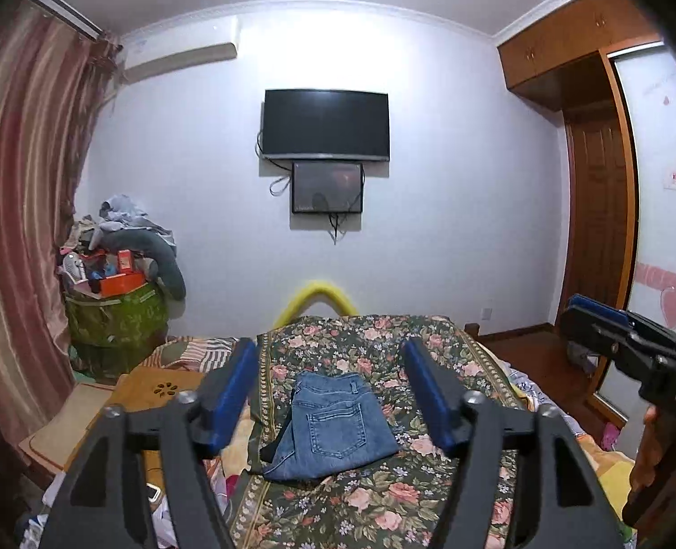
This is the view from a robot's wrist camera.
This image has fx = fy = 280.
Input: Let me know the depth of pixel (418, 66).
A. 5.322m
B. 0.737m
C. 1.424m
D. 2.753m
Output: C
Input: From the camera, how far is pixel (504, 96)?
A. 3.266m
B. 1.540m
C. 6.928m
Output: B
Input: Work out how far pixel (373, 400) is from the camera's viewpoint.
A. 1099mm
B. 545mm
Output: B
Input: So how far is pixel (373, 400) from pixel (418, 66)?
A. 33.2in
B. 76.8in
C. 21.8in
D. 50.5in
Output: B
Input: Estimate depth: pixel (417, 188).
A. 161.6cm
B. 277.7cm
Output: A
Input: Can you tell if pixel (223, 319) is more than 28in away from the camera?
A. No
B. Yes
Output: B
